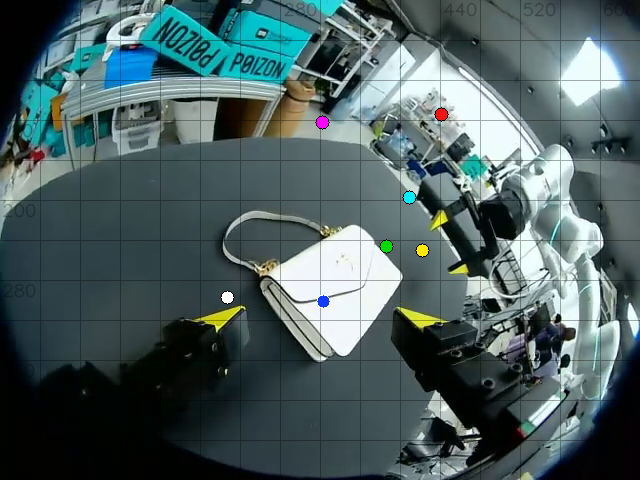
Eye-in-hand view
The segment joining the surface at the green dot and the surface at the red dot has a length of 5437 millimeters.
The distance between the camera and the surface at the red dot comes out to 3933 millimeters.
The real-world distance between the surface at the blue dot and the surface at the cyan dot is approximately 621 millimeters.
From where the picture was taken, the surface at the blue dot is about 235 millimeters away.
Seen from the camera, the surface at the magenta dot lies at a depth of 2964 millimeters.
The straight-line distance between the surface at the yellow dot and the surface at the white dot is 513 millimeters.
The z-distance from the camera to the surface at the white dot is 234 millimeters.
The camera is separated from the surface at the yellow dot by 549 millimeters.
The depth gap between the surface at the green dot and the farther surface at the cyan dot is 256 millimeters.
